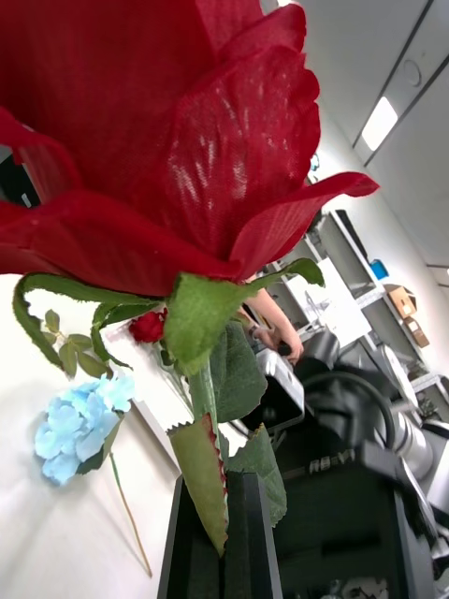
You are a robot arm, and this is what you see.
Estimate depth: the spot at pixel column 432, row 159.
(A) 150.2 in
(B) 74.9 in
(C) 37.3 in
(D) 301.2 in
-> (A) 150.2 in
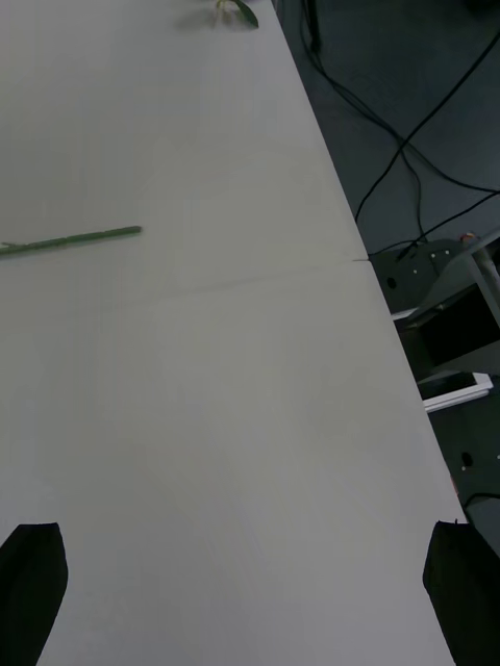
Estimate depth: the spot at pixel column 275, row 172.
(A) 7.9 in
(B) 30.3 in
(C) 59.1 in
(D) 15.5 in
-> (D) 15.5 in
